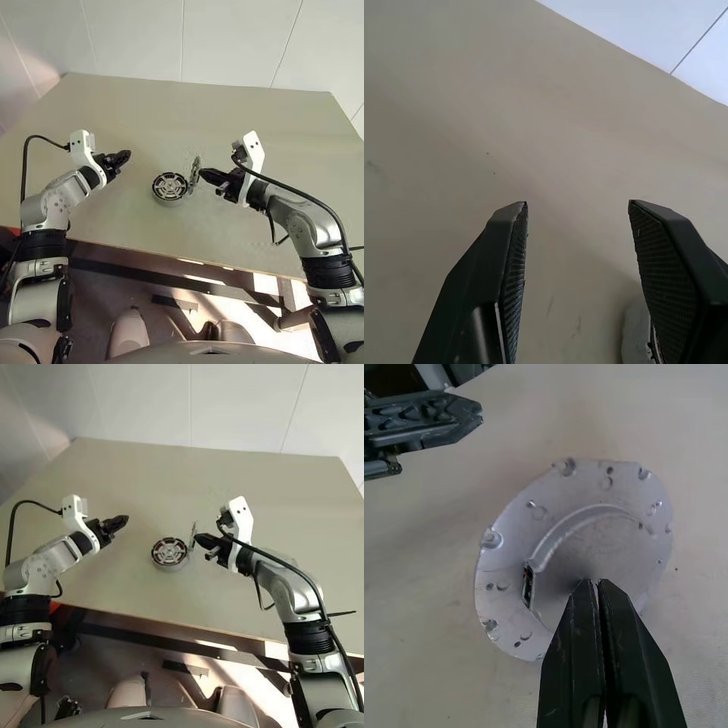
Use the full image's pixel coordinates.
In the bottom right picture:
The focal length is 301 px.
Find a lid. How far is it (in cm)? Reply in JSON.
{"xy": [572, 546], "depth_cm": 9.9}
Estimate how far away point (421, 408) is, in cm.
18.3
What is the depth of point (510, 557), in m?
0.096
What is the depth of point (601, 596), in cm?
8.4
